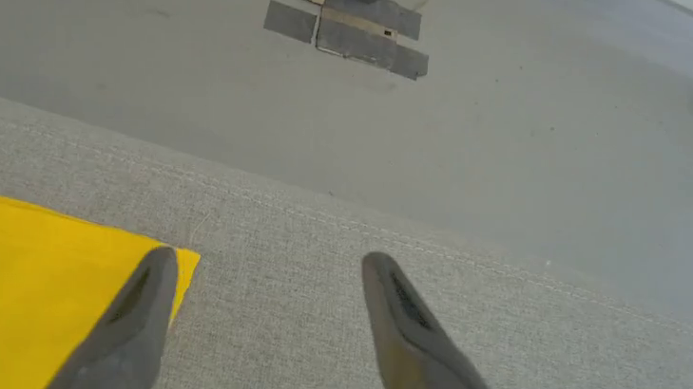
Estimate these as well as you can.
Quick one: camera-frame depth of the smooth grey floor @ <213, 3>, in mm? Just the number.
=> 658
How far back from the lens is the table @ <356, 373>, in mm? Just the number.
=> 216
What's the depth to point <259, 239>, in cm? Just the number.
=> 23
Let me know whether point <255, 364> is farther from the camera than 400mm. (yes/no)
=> no
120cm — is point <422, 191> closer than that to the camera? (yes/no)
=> yes
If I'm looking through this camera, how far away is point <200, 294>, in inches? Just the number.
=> 8
